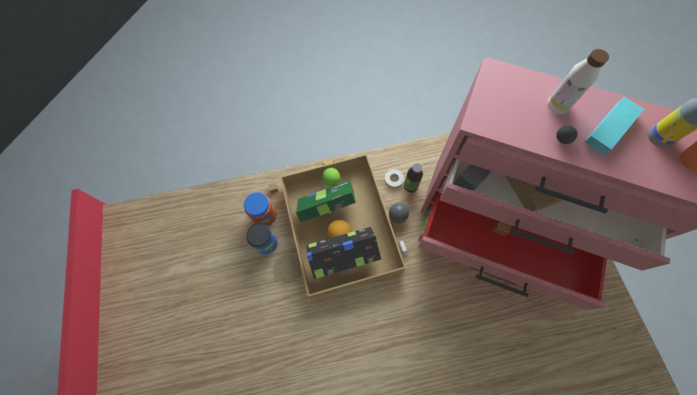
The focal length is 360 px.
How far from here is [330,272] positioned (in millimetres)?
1053

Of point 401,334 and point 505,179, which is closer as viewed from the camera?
point 505,179

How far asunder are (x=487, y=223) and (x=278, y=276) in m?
0.664

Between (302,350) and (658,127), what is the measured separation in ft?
3.315

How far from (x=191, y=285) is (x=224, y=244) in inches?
6.19

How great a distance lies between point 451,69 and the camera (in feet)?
8.542

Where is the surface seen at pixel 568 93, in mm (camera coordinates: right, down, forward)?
(424, -201, 696)

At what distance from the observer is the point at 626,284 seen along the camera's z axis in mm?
2022

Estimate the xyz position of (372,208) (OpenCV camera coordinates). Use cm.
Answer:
(8.2, 3.8, 122.1)

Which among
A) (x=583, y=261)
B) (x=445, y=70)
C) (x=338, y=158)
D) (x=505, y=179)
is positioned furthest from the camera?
(x=445, y=70)

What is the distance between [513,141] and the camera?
28.72 inches

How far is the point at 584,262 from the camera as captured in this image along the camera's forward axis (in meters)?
1.026

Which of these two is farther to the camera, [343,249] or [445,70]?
[445,70]

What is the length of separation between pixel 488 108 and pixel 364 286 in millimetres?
643

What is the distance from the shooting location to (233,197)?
125.2cm

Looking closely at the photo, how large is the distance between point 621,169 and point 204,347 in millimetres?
1145

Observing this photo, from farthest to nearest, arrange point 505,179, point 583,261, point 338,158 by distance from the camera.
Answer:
point 338,158, point 583,261, point 505,179

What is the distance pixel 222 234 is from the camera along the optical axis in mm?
1203

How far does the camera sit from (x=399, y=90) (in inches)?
100.22

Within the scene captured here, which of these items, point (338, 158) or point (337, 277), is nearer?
point (337, 277)

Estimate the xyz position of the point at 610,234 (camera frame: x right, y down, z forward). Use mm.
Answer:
(618, 88, 852)

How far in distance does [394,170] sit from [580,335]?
74.6 cm

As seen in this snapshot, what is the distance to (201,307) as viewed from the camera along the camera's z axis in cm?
111.8
